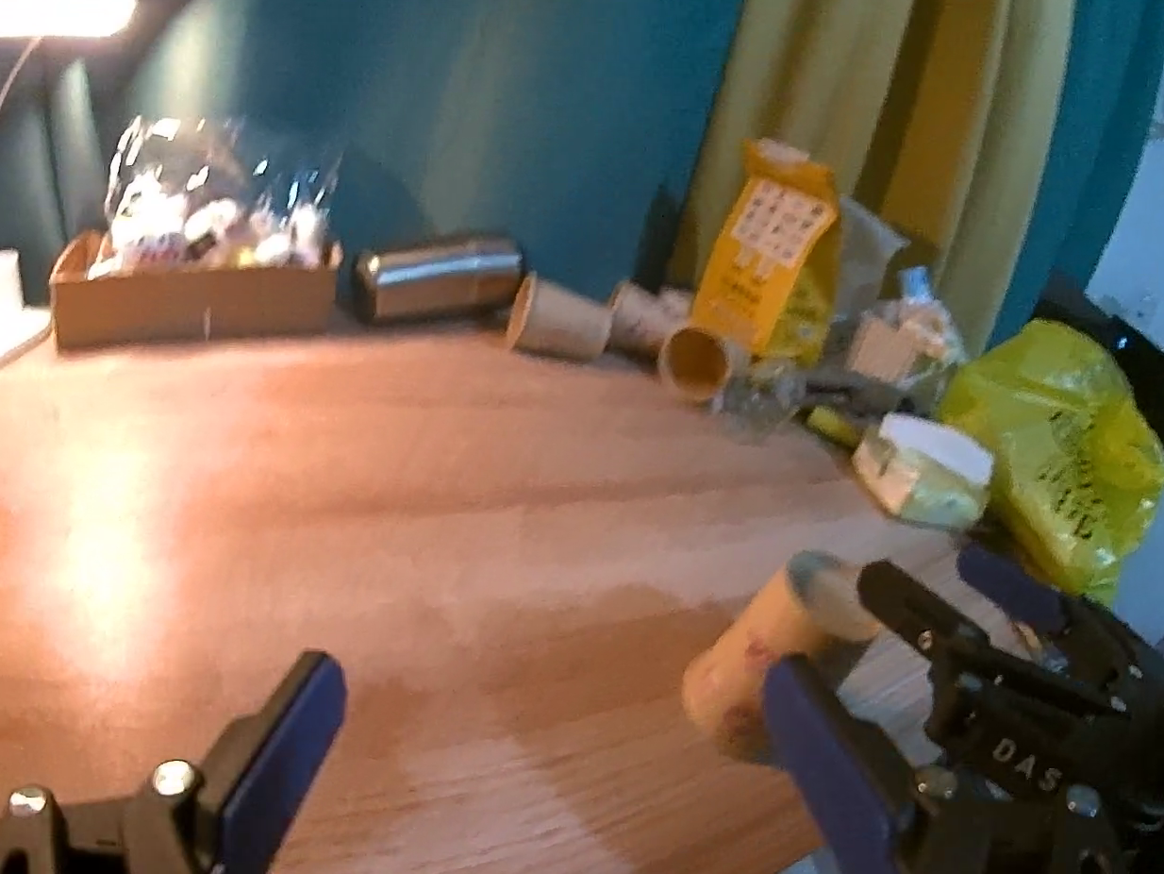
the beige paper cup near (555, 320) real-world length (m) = 0.091
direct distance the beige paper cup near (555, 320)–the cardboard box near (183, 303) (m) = 0.317
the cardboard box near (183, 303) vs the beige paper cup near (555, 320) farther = beige paper cup
